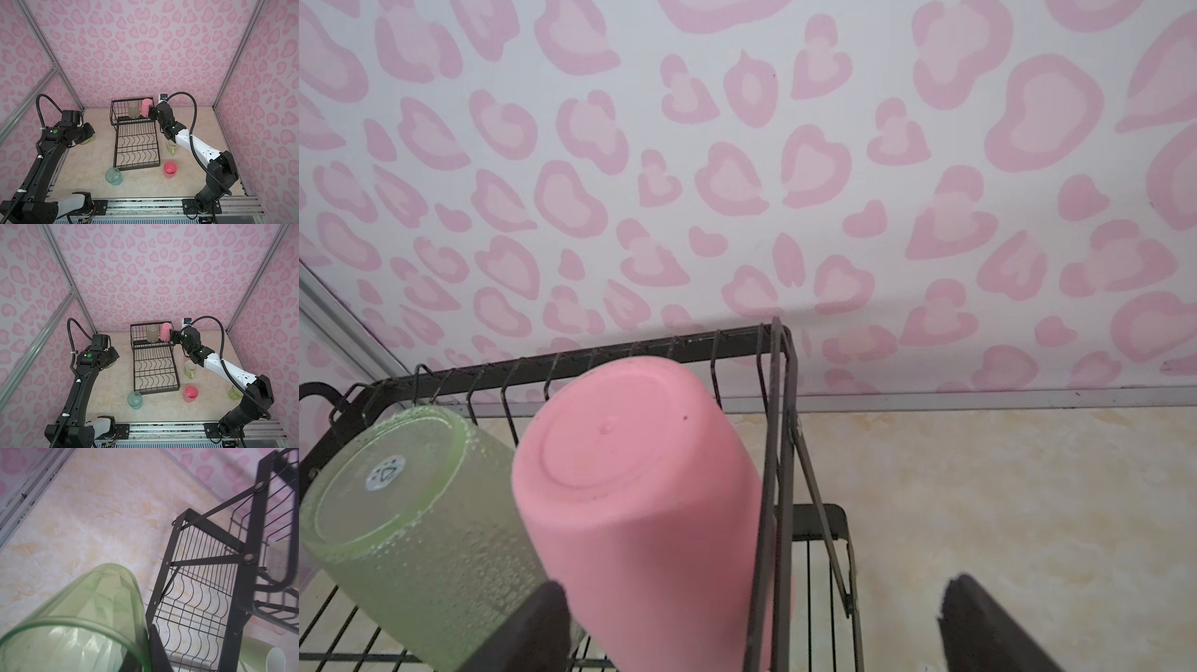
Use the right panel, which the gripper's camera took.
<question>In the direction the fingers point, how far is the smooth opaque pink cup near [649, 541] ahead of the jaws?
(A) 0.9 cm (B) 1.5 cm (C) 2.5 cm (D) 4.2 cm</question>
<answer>C</answer>
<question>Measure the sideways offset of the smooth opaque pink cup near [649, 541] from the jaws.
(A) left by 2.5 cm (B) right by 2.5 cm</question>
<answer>A</answer>
